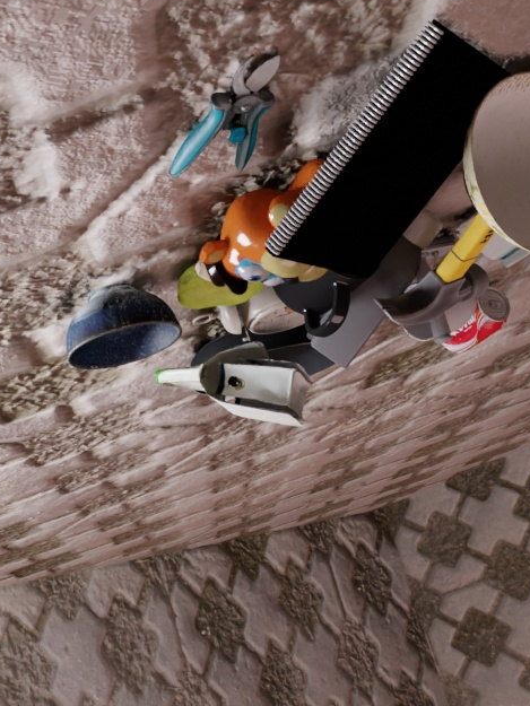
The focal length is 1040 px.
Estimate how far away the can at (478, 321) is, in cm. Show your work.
Endpoints: (442, 343), (509, 302)
Physical size ≈ 10.7 cm
Apparent size = √((509 − 442)² + (343 − 302)²) = 79 px
Depth = focal length × physical size / apparent size = 1040 × 10.7 / 79 = 140.9 cm
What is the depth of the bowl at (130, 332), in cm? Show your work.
Endpoints: (66, 329), (181, 329)
Physical size ≈ 11.2 cm
Apparent size = 181 − 66 = 115 px
Depth = focal length × physical size / apparent size = 1040 × 11.2 / 115 = 101.3 cm
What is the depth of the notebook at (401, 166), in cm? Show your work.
Endpoints: (473, 45), (314, 266)
Physical size ≈ 21.2 cm
Apparent size = √((473 − 314)² + (266 − 45)²) = 272 px
Depth = focal length × physical size / apparent size = 1040 × 21.2 / 272 = 81.1 cm
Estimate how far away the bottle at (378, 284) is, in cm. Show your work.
Endpoints: (442, 224), (321, 353)
Physical size ≈ 18.2 cm
Apparent size = √((442 − 321)² + (353 − 224)²) = 177 px
Depth = focal length × physical size / apparent size = 1040 × 18.2 / 177 = 106.9 cm
